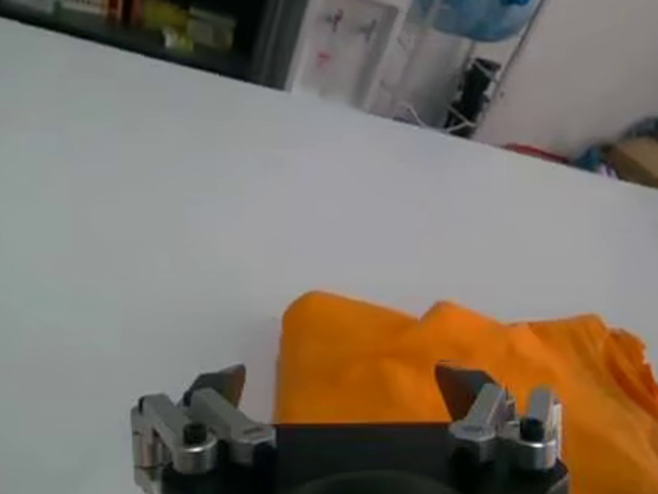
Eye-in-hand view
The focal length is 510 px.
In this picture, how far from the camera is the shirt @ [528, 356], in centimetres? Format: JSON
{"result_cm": 32.5}

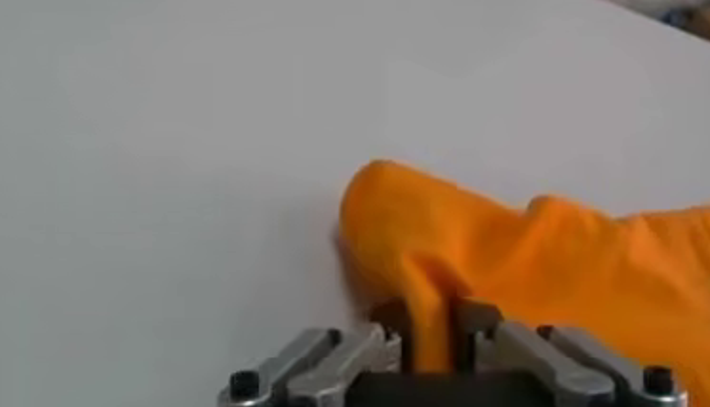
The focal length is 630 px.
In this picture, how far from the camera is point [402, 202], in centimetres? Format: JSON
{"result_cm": 26.3}

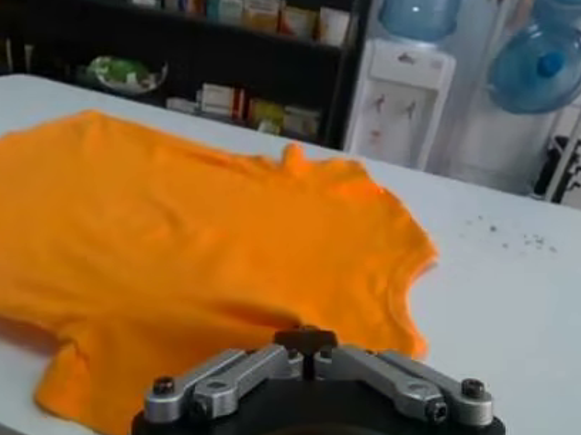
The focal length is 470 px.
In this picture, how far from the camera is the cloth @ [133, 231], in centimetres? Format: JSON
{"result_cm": 45.1}

